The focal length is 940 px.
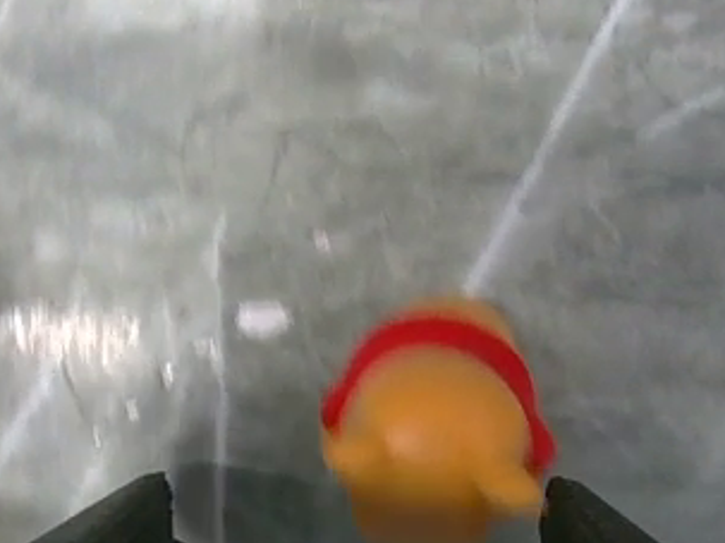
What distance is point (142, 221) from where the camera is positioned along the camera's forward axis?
0.478 ft

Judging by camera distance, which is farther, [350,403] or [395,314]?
[395,314]

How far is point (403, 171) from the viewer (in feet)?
0.471

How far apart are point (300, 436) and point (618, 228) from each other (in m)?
0.060

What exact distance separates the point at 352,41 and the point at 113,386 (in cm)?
6.5

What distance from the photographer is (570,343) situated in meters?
0.147

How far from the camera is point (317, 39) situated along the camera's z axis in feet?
0.462

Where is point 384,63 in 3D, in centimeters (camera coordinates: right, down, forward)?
(0.3, -3.0, 14.1)

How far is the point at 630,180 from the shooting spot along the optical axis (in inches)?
5.63

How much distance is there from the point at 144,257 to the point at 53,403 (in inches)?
1.13

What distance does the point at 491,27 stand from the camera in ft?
0.459

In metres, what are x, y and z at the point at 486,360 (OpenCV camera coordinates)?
(0.016, 0.011, 0.117)

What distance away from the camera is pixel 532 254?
0.145 meters

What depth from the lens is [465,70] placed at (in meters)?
0.141

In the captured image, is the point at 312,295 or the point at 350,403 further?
the point at 312,295

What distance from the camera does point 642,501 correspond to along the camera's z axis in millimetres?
151

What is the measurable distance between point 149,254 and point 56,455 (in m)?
0.037

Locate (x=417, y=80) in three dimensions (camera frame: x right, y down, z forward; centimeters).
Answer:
(0.8, -2.8, 14.1)

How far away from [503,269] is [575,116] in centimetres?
2.5

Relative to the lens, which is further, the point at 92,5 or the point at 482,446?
the point at 92,5
